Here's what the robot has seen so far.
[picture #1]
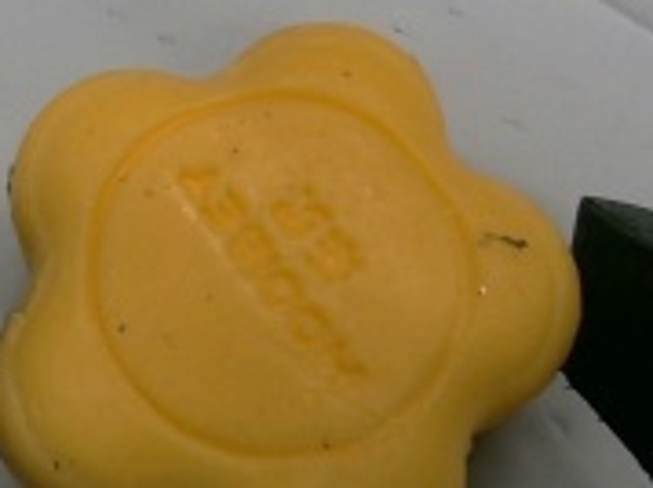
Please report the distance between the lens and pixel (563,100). 13.1 cm
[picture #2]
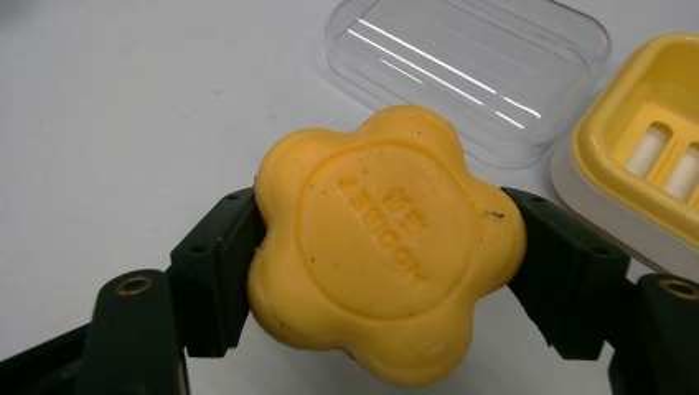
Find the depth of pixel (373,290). 6.6 cm
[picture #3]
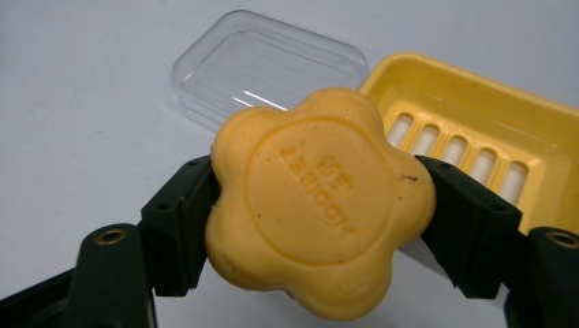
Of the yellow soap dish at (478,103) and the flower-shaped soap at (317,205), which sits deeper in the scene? The yellow soap dish
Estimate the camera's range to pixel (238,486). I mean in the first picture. 7.5 cm
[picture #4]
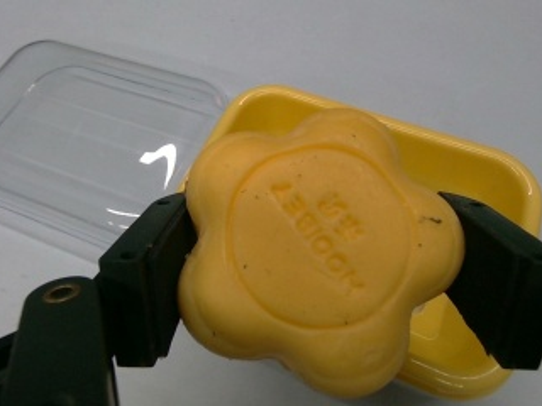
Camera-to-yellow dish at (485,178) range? 14.3 cm
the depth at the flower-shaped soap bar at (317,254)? 6.7 cm
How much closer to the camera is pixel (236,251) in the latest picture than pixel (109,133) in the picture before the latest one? 15.1 cm
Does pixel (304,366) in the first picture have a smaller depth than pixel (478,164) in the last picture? Yes
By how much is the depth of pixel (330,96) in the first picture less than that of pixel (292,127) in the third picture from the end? 9.7 cm
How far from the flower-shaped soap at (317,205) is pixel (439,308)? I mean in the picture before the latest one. 12.5 cm
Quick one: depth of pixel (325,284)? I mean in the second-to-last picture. 6.5 cm
